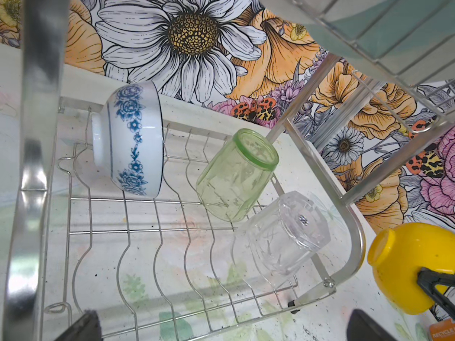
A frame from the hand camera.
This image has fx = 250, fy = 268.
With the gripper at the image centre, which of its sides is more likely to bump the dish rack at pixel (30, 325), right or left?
left
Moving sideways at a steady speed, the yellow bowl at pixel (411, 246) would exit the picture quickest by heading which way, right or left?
right
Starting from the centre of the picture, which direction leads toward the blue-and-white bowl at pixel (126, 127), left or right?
left
